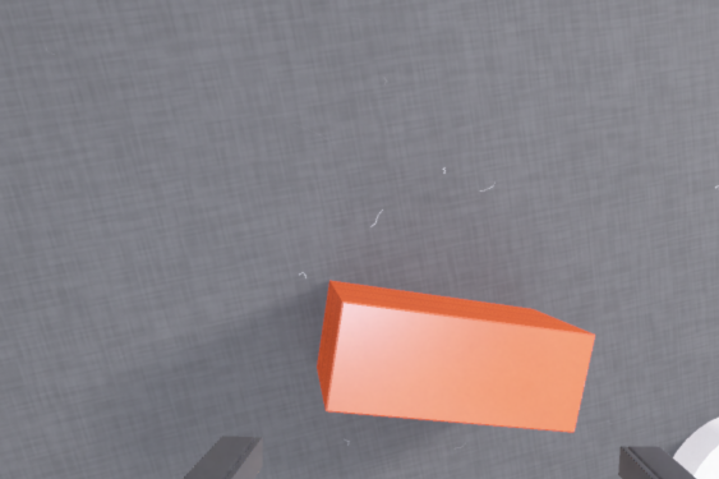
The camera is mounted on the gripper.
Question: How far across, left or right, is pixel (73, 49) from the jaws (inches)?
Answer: Measured left/right from the fingertips, pixel (73, 49) sits 5.2 in left.

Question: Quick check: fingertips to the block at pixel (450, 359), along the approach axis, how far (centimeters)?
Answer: The axial distance from the jaws to the block at pixel (450, 359) is 3.2 cm.

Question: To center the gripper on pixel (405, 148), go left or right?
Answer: For alignment with pixel (405, 148), the direction of travel is left.

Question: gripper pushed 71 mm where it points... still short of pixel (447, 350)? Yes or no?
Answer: no

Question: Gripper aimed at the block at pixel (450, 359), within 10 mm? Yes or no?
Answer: no

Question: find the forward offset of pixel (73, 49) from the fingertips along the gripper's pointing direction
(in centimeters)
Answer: Along where the gripper points, the separation between its tips and pixel (73, 49) is 5.3 cm.

